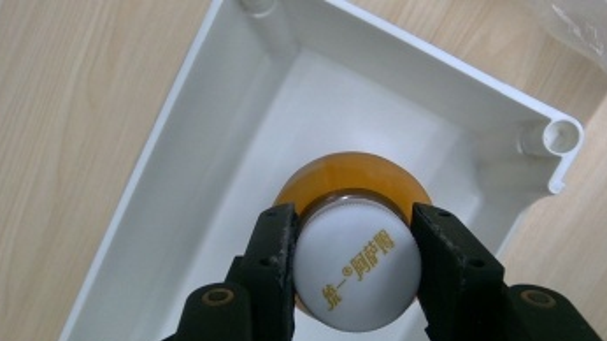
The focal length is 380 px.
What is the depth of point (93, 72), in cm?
27.8
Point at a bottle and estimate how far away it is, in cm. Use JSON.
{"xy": [348, 206], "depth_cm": 9.0}
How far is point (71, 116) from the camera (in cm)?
28.3
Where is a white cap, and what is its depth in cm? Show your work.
Position in the image: (358, 262)
Edges: (357, 199), (357, 331)
Size in the image = 331 - 199 = 132 px
Actual size ≈ 3.2 cm
Distance = focal length · actual size / size in the image = 380 · 3.2 / 132 = 9.2 cm
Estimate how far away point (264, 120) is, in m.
0.27
